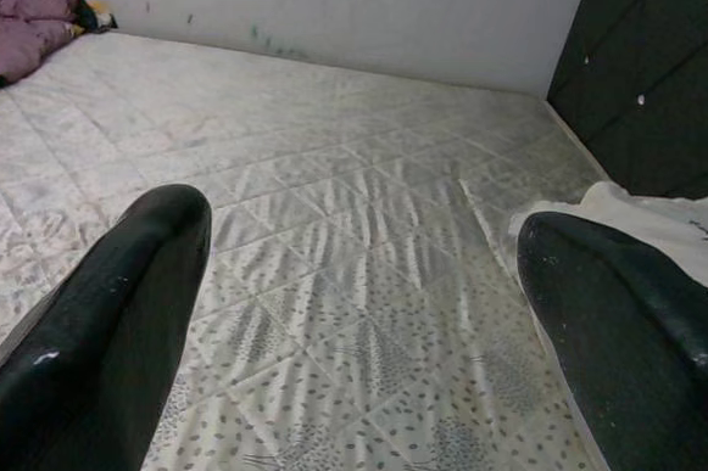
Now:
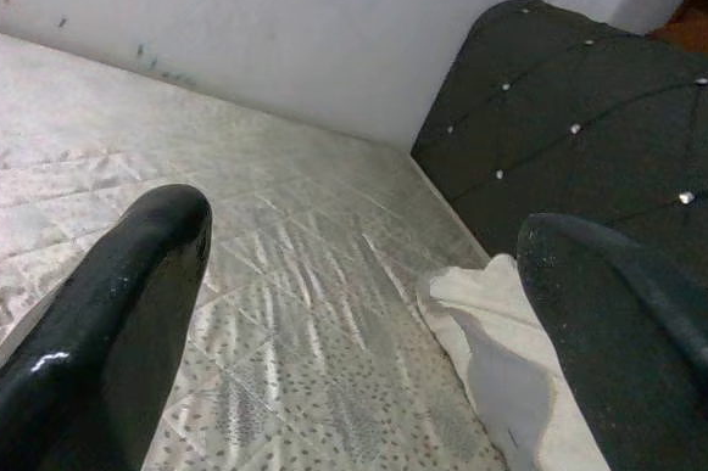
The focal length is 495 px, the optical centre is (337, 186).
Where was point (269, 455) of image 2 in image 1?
[275, 373]
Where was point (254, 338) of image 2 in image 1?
[294, 271]
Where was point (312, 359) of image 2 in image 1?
[352, 293]
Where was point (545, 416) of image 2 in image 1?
hidden
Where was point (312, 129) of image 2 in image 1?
[427, 84]
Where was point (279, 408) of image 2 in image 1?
[299, 333]
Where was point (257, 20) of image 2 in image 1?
out of view
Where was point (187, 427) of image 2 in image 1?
[200, 339]
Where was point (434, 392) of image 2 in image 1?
[498, 337]
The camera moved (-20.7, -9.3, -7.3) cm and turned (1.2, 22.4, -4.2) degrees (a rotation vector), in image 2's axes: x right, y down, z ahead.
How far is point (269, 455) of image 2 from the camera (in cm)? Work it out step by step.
In image 1: (275, 373)
Lens distortion: small
Without the rotation = (275, 373) rotated by (-1.2, -22.4, 4.2) degrees = (38, 400)
Shift in x = 38 - 269 = -231 px
Pixels from centre = 38 - 337 = -299 px
Depth = (focal length * move right - pixels from centre * move ahead) / shift = (495 * (-20.7) - (-299) * (-7.3)) / (-231) = (-10246.5 - 2182.7) / (-231) = -12429.2 / (-231) = 53.8 cm
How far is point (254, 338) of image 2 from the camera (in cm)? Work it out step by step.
In image 1: (294, 271)
Lens distortion: small
Without the rotation = (294, 271) rotated by (-1.2, -22.4, 4.2) degrees = (73, 282)
Shift in x = 73 - 254 = -181 px
Pixels from centre = 73 - 337 = -264 px
Depth = (focal length * move right - pixels from centre * move ahead) / shift = (495 * (-20.7) - (-264) * (-7.3)) / (-181) = (-10246.5 - 1927.2) / (-181) = -12173.7 / (-181) = 67.3 cm
